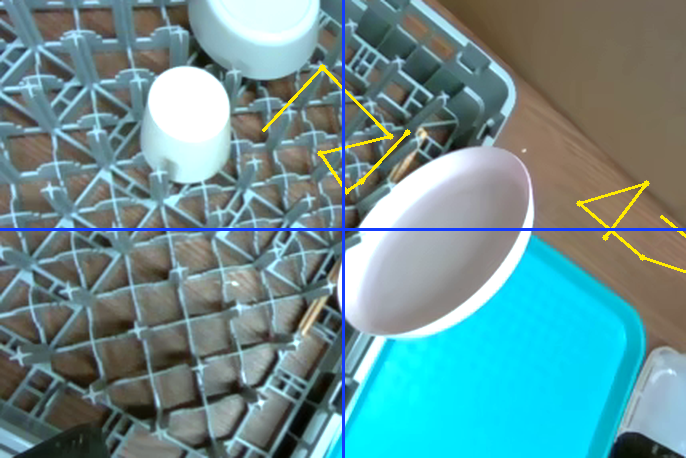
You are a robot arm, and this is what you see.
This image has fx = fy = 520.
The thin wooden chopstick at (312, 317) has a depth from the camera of 49 cm.
